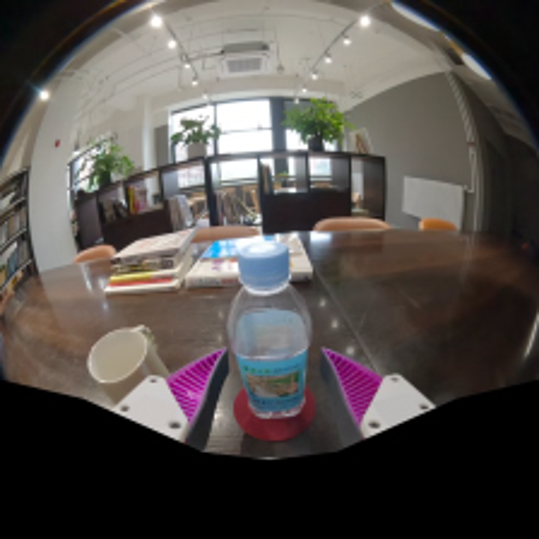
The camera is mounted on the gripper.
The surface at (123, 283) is 0.022 metres above the work surface.
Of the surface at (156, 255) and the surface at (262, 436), the surface at (156, 255) is higher.
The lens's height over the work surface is 0.217 metres.
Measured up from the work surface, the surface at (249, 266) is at 0.171 metres.
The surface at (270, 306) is 0.146 metres above the work surface.
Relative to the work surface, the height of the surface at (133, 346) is 0.077 metres.
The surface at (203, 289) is 0.000 metres above the work surface.
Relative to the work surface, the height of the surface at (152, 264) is 0.052 metres.
